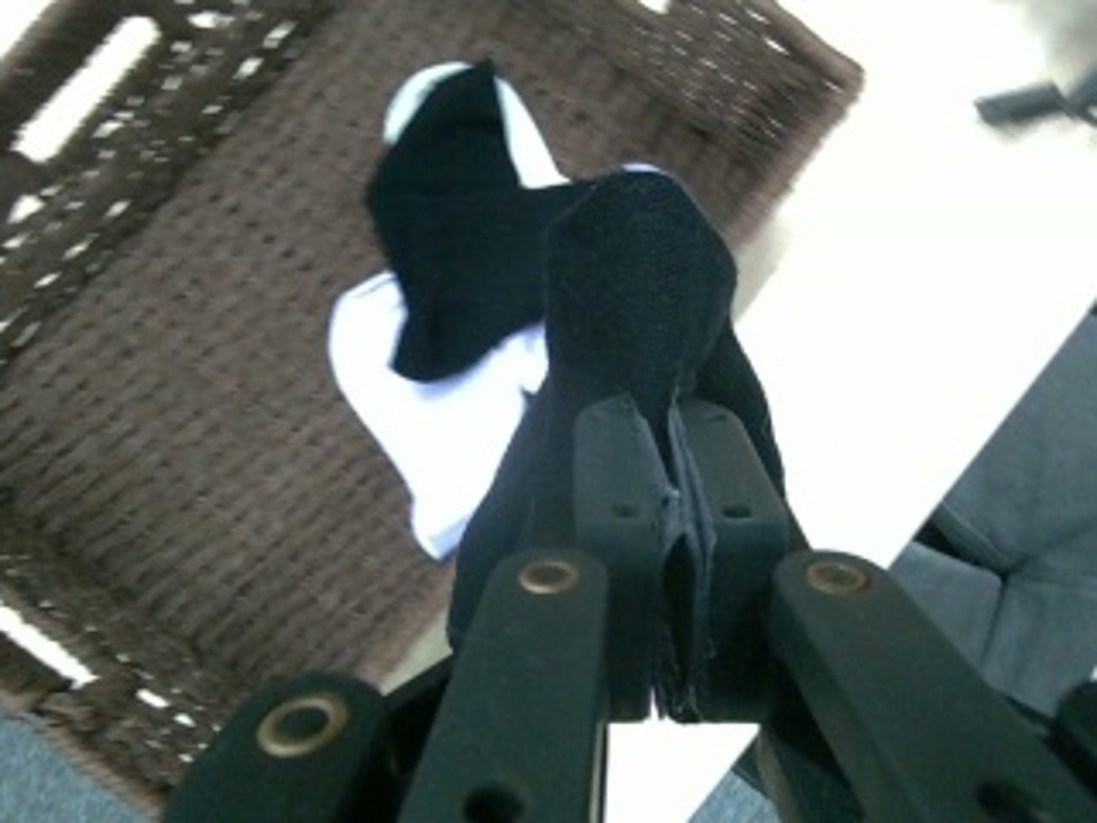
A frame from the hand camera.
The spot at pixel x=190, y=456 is 0 mm above the work surface.
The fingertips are 283 mm off the work surface.
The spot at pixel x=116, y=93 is 65 mm above the work surface.
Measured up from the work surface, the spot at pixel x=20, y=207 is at 58 mm.
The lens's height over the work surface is 396 mm.
